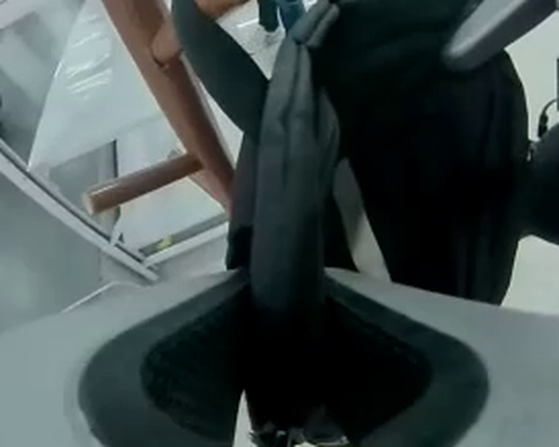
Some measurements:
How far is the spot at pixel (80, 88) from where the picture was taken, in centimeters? 77.8 cm from the camera.
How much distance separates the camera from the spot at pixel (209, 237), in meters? The camera is 1.195 m from the spot at pixel (209, 237).
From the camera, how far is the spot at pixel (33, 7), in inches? Approximately 12.8 in.
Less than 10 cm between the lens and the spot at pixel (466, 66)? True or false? false
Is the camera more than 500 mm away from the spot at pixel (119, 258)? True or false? true
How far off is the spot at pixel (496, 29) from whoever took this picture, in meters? It's roughly 0.117 m from the lens.
